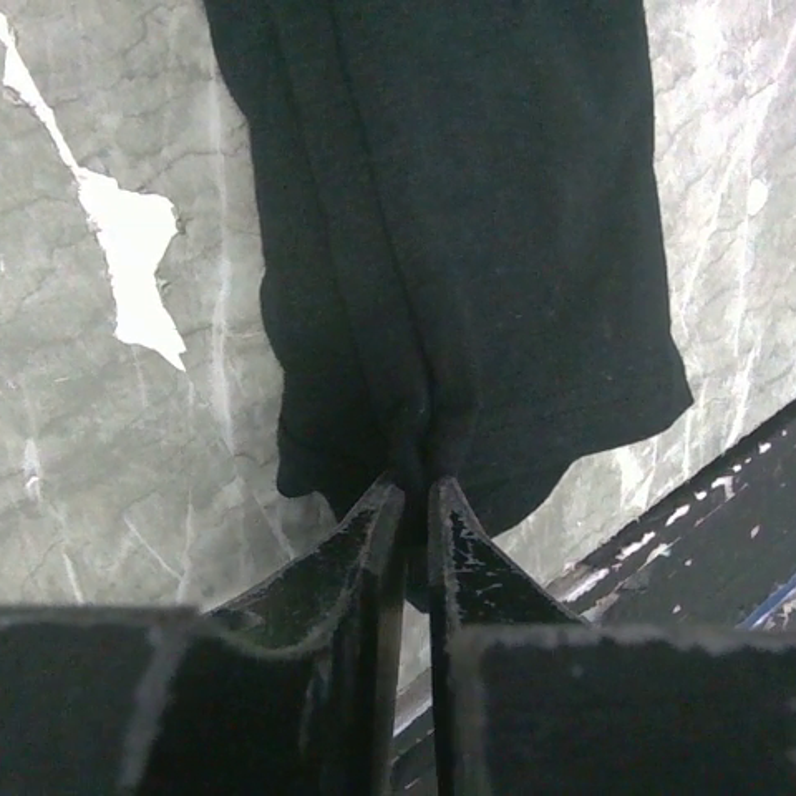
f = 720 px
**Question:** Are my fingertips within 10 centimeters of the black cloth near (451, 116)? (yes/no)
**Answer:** Yes.

